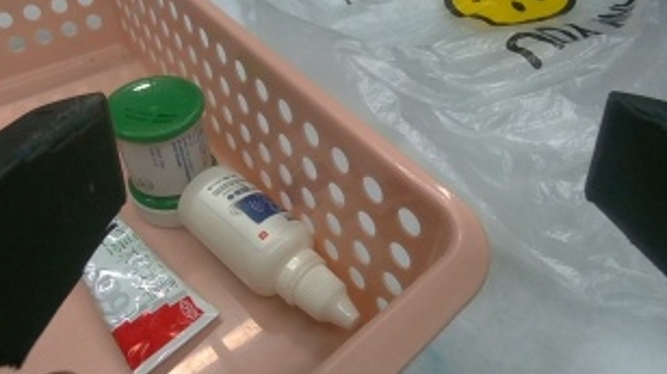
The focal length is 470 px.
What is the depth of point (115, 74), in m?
0.29
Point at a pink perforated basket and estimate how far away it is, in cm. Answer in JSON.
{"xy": [89, 22], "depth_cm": 29.2}
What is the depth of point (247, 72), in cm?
17.5
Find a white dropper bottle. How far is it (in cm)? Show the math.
Position in the image: (237, 221)
Edges: (191, 185), (354, 320)
Size in pixels = √((354 - 191)² + (320 - 185)²) = 212 px
Real size ≈ 8.1 cm
Depth = focal length × real size / size in pixels = 470 × 8.1 / 212 = 18.0 cm
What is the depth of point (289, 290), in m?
0.17
